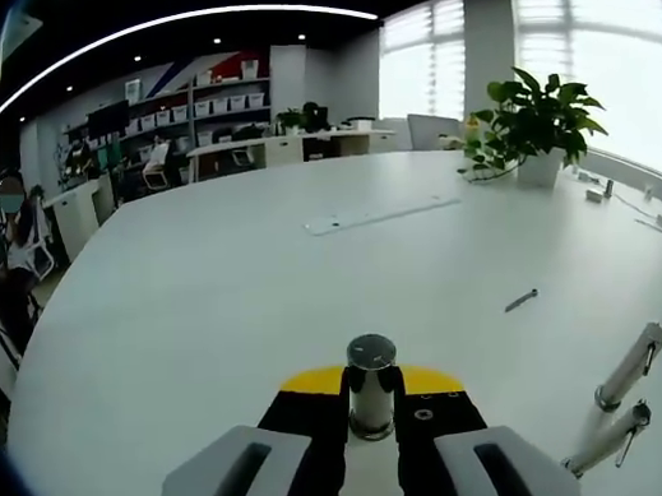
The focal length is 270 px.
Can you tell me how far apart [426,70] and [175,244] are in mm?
3685

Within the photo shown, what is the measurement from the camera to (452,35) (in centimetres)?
224.4

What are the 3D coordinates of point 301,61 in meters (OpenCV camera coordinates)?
(-0.721, -3.737, 4.493)

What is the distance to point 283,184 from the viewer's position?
0.629m

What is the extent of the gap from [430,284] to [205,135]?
5.257 metres

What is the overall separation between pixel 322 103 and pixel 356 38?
155.4 centimetres

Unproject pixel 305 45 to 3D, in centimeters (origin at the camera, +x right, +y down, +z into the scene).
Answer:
(-68.1, -415.1, 439.6)

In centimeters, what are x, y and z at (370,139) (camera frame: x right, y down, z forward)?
(43.6, -126.5, 294.0)

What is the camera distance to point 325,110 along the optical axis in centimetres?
339.8

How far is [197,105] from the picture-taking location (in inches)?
159.29

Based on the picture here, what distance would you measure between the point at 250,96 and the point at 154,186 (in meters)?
2.437

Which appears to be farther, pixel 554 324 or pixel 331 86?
pixel 331 86

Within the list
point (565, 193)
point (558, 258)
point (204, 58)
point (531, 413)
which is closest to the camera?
point (531, 413)

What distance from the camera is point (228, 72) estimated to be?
4.215 metres

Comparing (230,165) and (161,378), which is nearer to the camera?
(161,378)

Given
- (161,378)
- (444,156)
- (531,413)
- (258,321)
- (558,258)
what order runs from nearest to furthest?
(531,413) → (161,378) → (258,321) → (558,258) → (444,156)

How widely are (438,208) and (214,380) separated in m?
0.411

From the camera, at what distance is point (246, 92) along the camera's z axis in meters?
4.351

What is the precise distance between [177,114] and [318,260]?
5.321 meters

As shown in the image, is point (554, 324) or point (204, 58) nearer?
point (554, 324)

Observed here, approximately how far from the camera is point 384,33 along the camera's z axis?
3.289 m

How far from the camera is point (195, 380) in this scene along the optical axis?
15.5 centimetres

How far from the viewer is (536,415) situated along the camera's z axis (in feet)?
0.338
